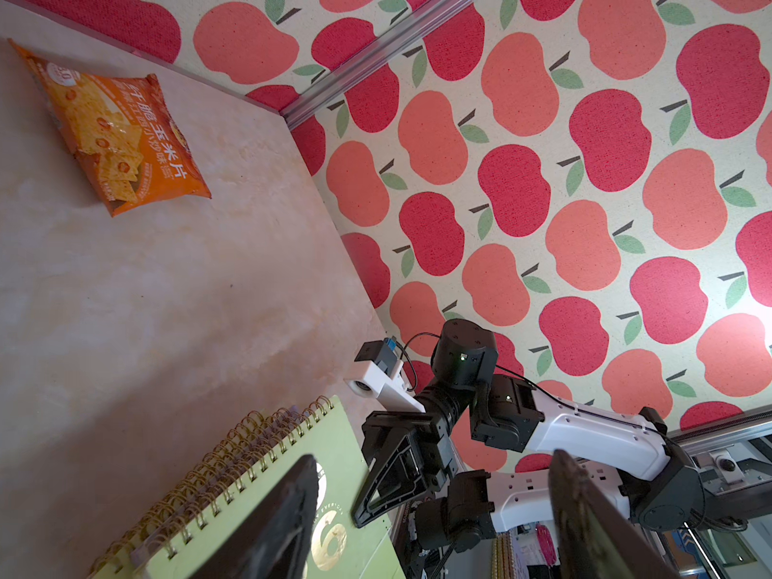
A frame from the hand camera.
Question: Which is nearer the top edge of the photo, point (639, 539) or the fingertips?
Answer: the fingertips

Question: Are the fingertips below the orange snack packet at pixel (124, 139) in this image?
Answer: yes

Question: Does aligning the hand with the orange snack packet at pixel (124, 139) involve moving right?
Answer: no

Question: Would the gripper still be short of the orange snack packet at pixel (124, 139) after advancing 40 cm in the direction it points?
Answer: no

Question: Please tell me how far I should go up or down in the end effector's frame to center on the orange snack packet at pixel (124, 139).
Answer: up 6.4 cm

